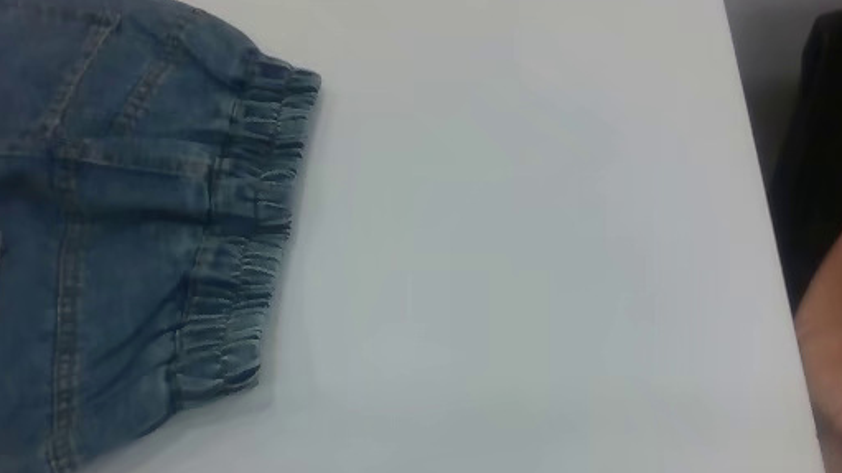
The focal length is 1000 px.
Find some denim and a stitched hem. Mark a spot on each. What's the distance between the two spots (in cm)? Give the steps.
Denim: pixel (96, 144), depth ≈ 52.5 cm
Stitched hem: pixel (257, 167), depth ≈ 53.2 cm
Difference across the image ≈ 8.3 cm
Depth difference = 53.2 − 52.5 = 0.7 cm
Distance = √(difference across the image² + depth difference²) = √(8.3² + 0.7²) = 8.3 cm
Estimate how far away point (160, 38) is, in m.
0.561
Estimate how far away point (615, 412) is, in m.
0.471
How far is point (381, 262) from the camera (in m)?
0.517
